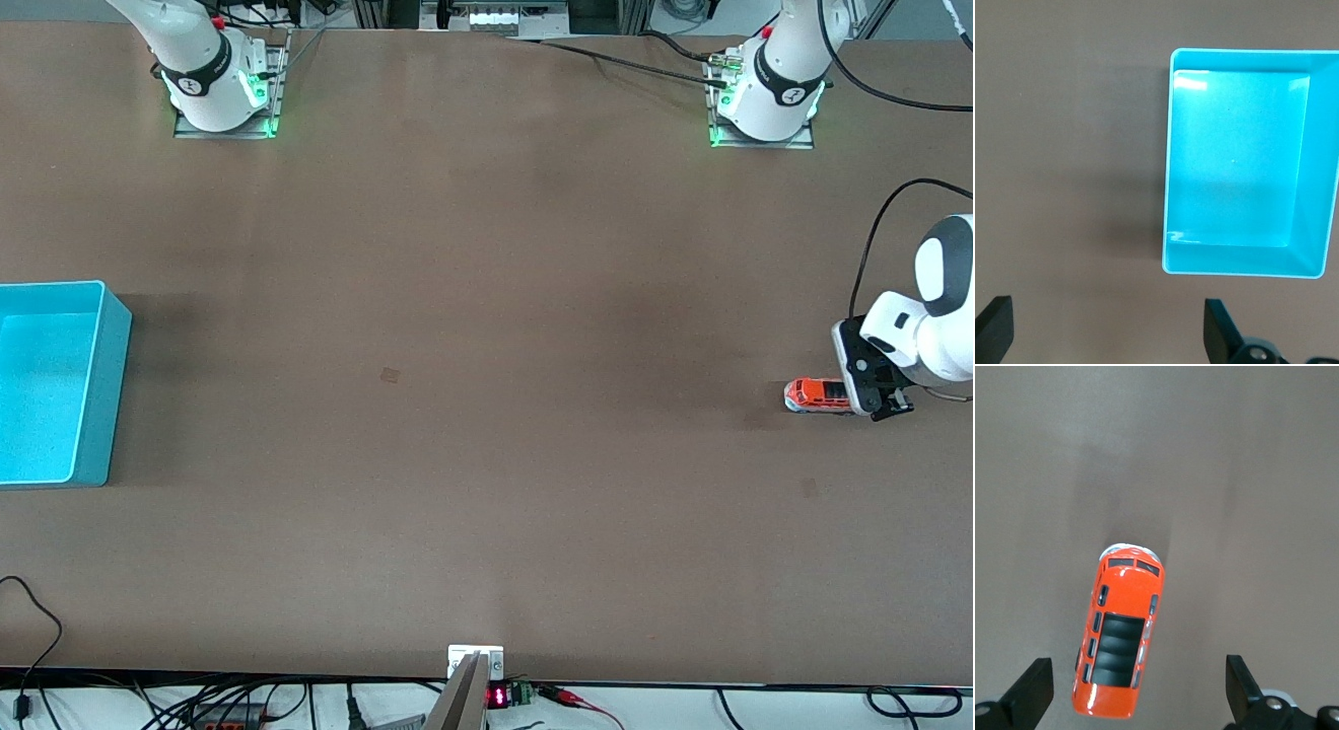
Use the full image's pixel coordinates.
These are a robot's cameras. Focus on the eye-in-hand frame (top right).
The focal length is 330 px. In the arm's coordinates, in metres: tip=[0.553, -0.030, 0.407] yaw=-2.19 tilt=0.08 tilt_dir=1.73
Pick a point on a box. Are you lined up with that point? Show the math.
Box: at (1327, 154)
Going straight down, the gripper lands at: (1137, 182)
Offset right in the picture ≈ 0.278 m
Offset up in the picture ≈ 0.051 m
Picture right, in the arm's axes = (cos(yaw), sin(yaw)) = (cos(-2.19), sin(-2.19)) = (-0.580, -0.814)
Picture up, in the arm's axes = (-sin(yaw), cos(yaw)) = (0.814, -0.580)
Move = offset right × picture right + offset up × picture up = 0.278 × (-0.580, -0.814) + 0.051 × (0.814, -0.580) = (-0.120, -0.256) m
Target = tip + move = (0.553, -0.030) + (-0.120, -0.256) = (0.433, -0.286) m
Distance to move = √((-0.120)² + (-0.256)²) = 0.283 m
Lined up (within 0.02 m)? 0.283 ≥ 0.02, so no
